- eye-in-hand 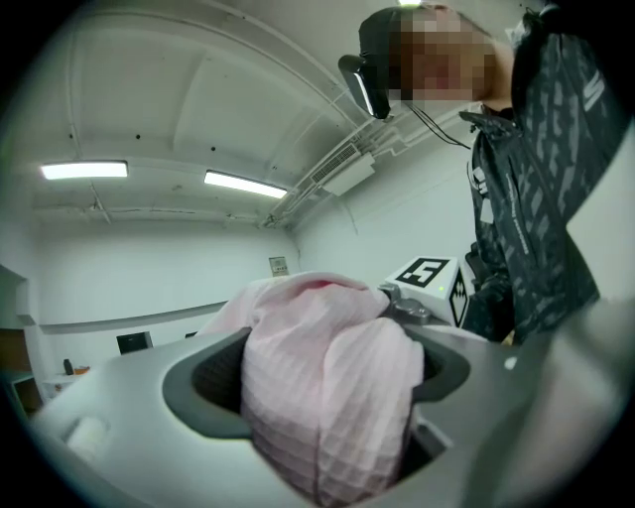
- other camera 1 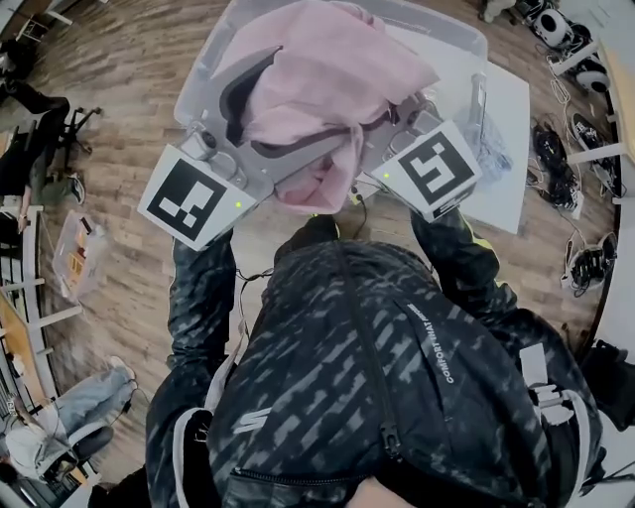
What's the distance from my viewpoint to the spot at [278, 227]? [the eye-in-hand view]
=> 3.77 m.
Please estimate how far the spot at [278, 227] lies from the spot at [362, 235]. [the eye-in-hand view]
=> 2.17 m.
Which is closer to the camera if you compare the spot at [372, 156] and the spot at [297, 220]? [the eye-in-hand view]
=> The spot at [372, 156].
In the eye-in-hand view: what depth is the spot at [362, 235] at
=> 2.76 m.
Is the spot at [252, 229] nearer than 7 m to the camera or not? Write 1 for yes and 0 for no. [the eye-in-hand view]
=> 1
